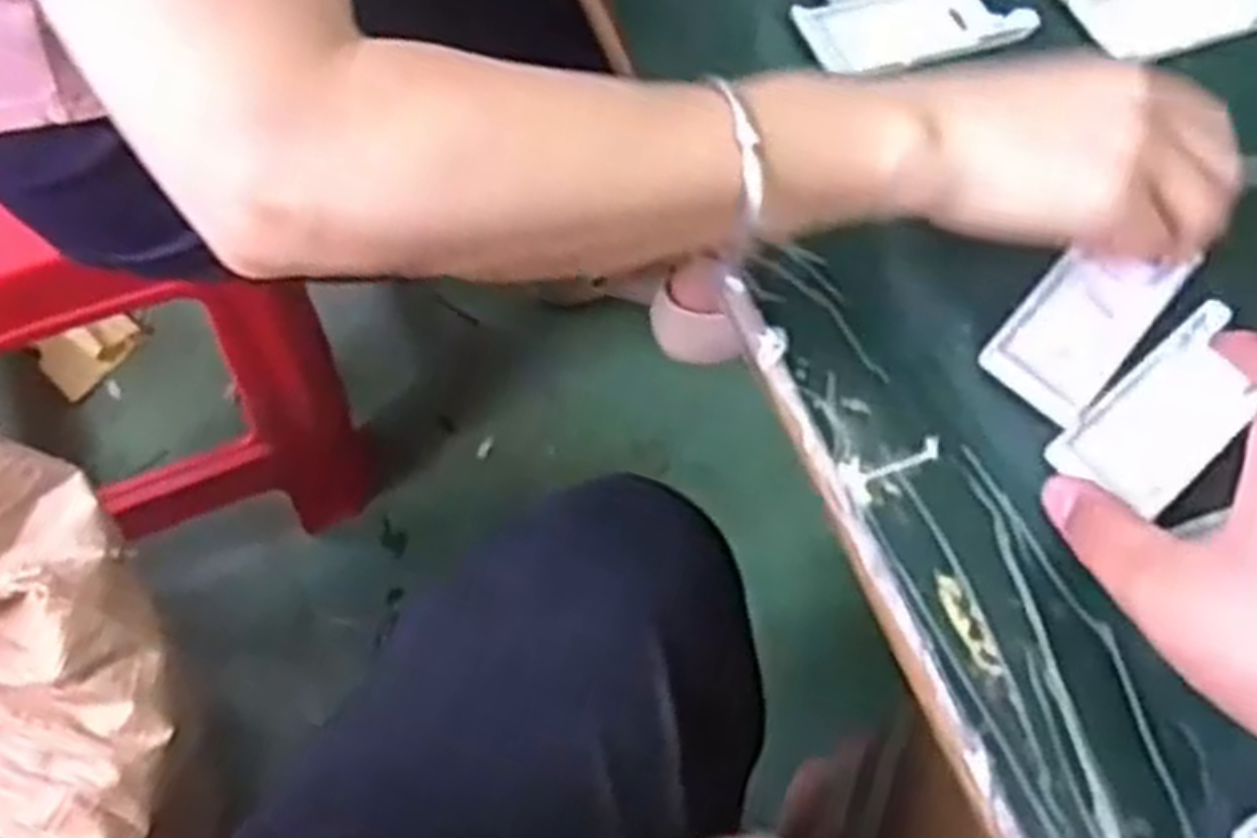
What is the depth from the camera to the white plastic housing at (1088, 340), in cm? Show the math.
Opposite edges: (1195, 261), (1061, 428)
Physical size across the view ≈ 8.2 cm
Size in the image = √((1195 − 1061)² + (428 − 261)²) = 214 px
Focal length ≈ 1230 px
Distance from the camera = focal length × physical size / size in the image = 1230 × 8.2 / 214 = 47.1 cm
